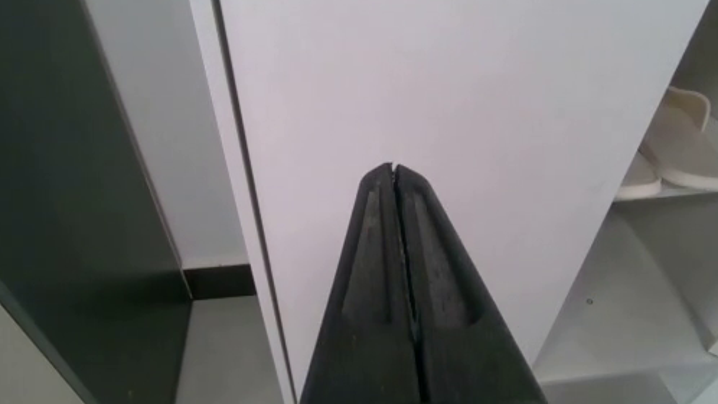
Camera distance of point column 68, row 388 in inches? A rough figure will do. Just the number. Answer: 17
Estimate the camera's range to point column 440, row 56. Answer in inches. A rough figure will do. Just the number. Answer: 10
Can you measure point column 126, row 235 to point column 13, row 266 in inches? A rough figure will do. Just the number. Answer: 8
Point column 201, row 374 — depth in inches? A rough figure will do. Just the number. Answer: 28
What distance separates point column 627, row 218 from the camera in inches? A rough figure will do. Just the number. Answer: 28
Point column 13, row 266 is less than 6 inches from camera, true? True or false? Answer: False
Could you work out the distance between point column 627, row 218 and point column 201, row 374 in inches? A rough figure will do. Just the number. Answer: 27
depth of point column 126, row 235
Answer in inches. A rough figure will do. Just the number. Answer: 22
